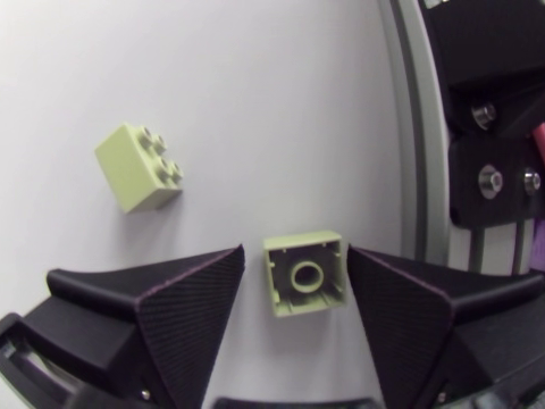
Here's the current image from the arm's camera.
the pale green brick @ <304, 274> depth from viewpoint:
107 millimetres
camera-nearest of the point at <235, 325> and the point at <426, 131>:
the point at <426, 131>
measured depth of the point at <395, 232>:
127 millimetres
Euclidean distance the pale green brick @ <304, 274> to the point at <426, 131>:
84 millimetres
